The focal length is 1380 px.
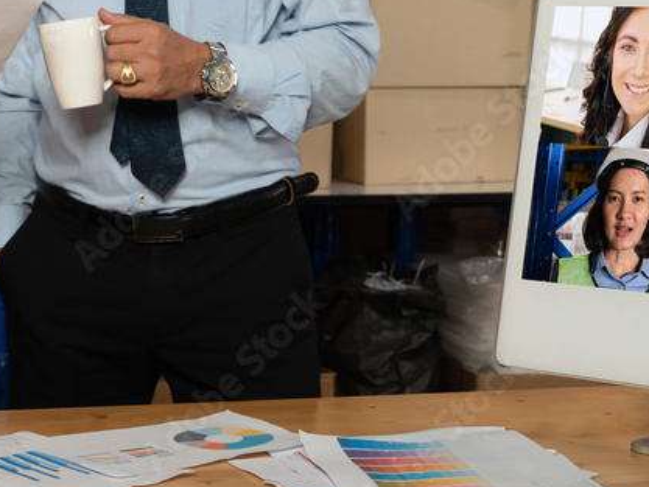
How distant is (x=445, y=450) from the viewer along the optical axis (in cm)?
153

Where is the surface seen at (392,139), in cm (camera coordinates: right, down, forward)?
(15, -23, 309)

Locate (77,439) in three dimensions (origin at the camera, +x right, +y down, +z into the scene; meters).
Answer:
(-0.27, 0.22, 1.53)

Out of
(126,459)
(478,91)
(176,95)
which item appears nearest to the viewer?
(126,459)

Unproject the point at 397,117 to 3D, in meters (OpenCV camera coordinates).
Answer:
(0.16, -0.28, 3.08)

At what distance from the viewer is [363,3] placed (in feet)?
6.72

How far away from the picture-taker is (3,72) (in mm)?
2127

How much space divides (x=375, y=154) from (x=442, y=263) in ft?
1.80

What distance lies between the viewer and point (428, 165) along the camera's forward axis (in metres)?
3.13

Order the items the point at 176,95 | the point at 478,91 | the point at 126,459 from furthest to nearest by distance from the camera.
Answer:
1. the point at 478,91
2. the point at 176,95
3. the point at 126,459

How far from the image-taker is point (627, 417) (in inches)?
66.9

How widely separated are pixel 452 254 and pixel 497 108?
2.10 feet

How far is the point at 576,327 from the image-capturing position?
151cm

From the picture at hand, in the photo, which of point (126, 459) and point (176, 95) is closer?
point (126, 459)

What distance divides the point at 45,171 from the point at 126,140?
159mm

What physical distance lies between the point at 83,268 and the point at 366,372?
138 cm

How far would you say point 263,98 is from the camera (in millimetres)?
1903

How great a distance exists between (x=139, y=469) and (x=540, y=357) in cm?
45

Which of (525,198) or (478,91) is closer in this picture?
(525,198)

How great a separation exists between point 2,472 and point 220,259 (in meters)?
0.62

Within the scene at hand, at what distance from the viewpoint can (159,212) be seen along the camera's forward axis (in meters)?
1.94

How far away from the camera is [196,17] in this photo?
78.2 inches

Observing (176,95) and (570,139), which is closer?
(570,139)
